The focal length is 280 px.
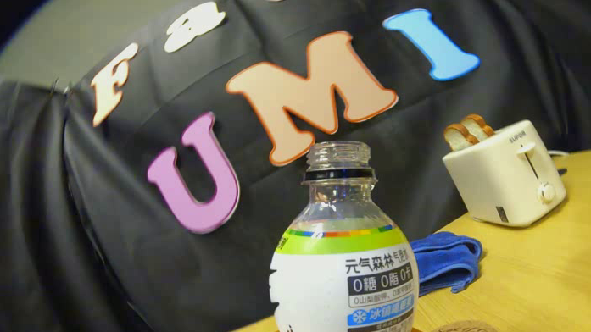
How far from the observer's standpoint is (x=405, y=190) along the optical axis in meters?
0.639

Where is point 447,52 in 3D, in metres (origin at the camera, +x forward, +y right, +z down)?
(0.616, 0.389, -0.387)

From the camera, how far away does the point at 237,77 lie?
2.415 ft

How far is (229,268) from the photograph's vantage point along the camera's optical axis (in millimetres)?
654

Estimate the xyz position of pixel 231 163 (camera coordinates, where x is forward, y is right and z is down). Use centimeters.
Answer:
(70.3, -16.7, -1.3)

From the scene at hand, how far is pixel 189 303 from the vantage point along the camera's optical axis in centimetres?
63.6

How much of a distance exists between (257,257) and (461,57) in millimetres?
825

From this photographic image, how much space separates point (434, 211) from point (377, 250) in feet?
2.061

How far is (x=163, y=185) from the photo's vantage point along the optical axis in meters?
0.727

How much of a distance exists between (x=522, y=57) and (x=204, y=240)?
107.8cm

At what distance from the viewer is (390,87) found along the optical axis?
2.178ft

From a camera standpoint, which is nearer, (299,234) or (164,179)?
(299,234)

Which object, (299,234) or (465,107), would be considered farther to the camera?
(465,107)

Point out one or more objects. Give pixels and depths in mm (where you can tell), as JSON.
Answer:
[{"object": "pale wooden worktop", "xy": [571, 328], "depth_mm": 83}, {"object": "cream two-slot toaster", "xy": [508, 171], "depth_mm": 294}, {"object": "crumpled blue cloth", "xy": [446, 261], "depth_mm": 289}, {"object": "uncapped clear plastic water bottle", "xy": [342, 301]}]

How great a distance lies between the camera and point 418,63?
644 millimetres

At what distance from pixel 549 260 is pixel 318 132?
1.893 ft

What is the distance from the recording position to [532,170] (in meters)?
0.276

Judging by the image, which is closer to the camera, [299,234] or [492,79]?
[299,234]
